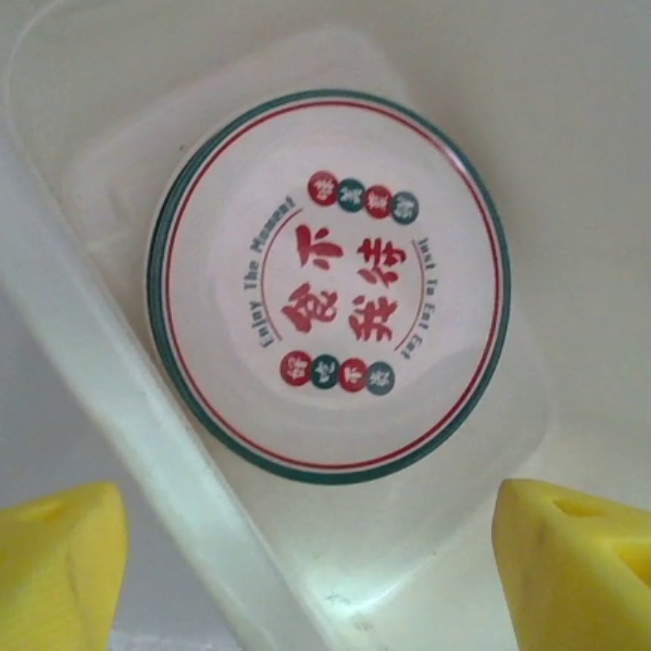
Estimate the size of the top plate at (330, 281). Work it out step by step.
True size ≈ 17.7 cm
Edge pixels: (224, 128), (435, 445)
Size in pixels = √((435 − 224)² + (445 − 128)²) = 381 px
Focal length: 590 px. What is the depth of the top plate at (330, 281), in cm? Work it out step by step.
Depth = focal length × true size ÷ size in pixels = 590 × 17.7 ÷ 381 = 27.4 cm
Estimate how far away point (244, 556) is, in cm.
11.0
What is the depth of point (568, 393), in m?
0.348
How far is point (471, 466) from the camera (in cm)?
33.7
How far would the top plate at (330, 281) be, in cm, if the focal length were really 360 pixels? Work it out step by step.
Depth = focal length × true size ÷ size in pixels = 360 × 17.7 ÷ 381 = 16.7 cm
